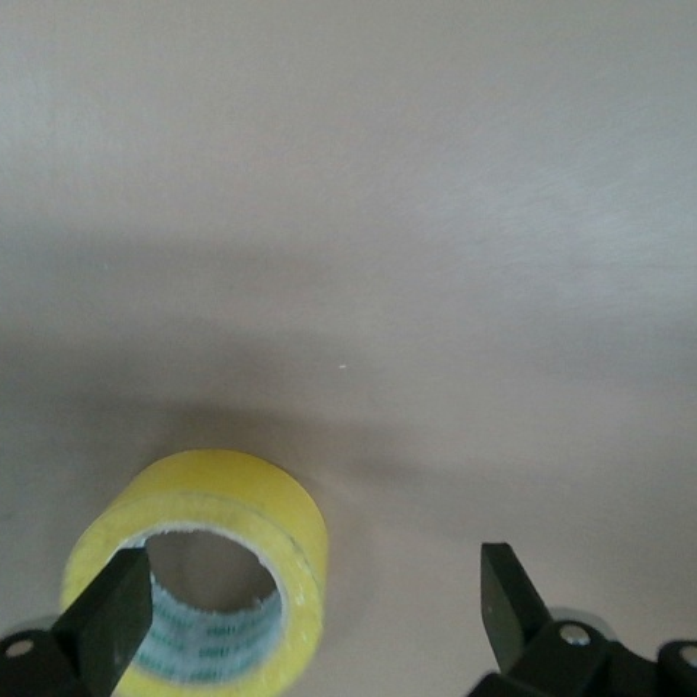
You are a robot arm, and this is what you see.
**To reach the roll at (199, 588), how far do I go left or right, up or down, forward or back?**
2.7 in left / 3.0 in down / 4.6 in forward

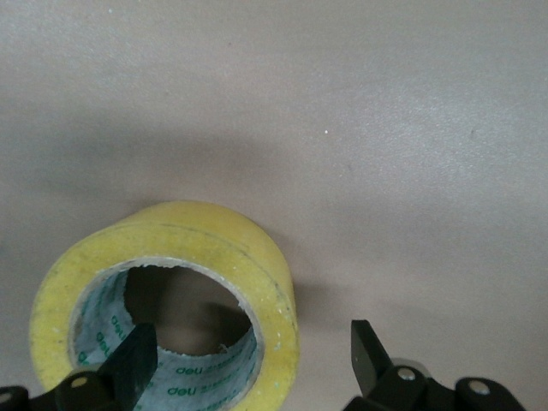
**To reach the tape at (215, 248), how far do I go left or right, up or down, forward or back?**
0.5 in left / 1.9 in up / 1.2 in back

